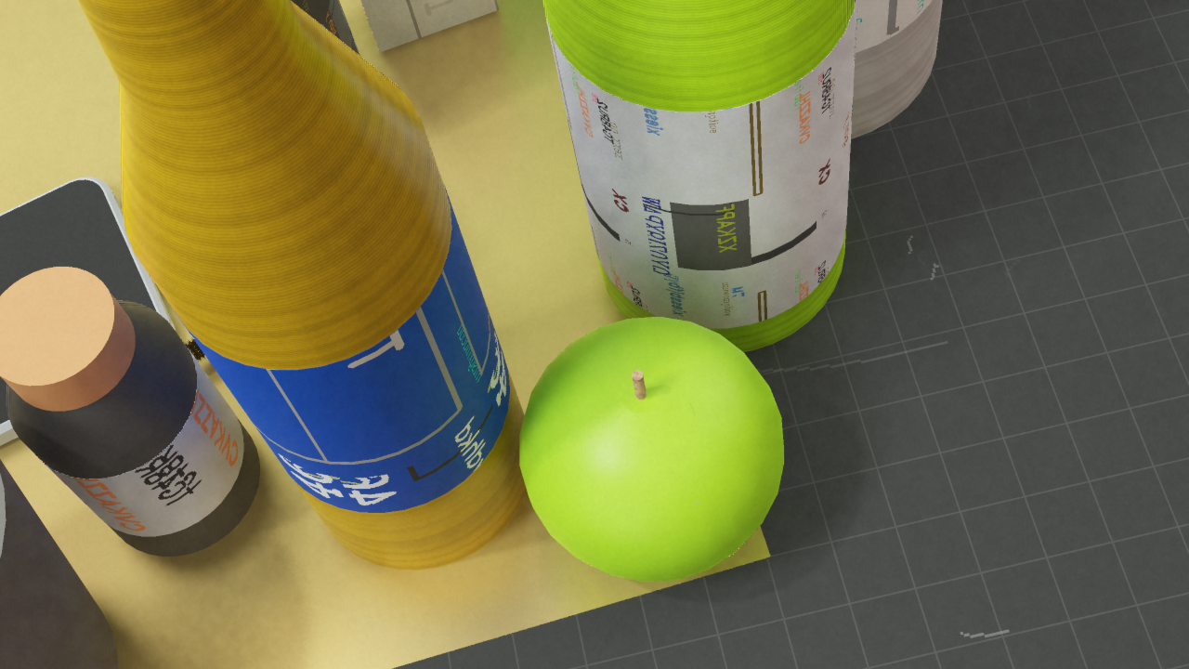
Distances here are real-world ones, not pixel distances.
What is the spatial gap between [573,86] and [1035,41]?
180 millimetres

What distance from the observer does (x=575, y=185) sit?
1.535ft

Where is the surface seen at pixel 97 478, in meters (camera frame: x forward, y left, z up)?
(0.381, 0.116, -0.034)

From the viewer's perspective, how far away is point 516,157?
47.5 centimetres

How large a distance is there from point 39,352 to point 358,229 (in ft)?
0.34

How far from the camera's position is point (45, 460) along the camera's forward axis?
37.8 centimetres

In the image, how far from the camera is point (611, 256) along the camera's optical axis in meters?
0.42

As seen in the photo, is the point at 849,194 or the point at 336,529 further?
the point at 849,194

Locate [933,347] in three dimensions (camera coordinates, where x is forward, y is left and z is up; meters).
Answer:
(0.432, -0.090, -0.003)

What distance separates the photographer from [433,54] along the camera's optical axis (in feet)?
1.63

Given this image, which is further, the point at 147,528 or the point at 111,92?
the point at 111,92

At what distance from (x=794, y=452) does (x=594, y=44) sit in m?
0.14

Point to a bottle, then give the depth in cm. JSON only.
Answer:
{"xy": [124, 413], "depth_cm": 36.9}

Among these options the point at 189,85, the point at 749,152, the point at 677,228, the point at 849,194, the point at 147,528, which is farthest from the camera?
the point at 849,194

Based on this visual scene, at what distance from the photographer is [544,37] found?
1.622ft

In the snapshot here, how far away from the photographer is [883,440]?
421 mm

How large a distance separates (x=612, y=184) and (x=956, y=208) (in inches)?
4.70

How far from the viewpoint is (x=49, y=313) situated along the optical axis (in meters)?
0.36
